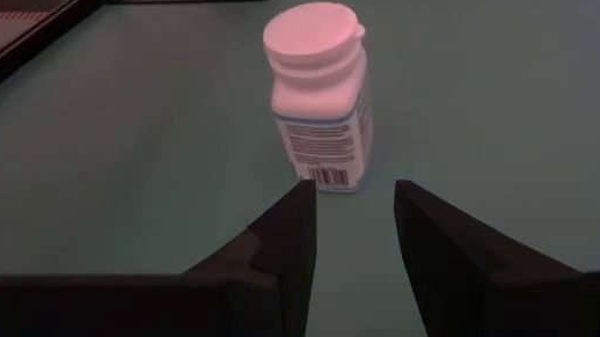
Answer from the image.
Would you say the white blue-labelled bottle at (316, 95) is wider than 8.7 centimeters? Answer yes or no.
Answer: No.
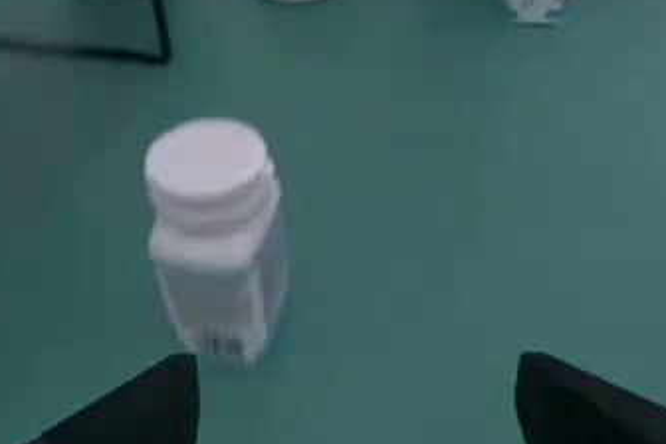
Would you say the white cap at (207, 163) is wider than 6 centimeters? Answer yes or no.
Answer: No.
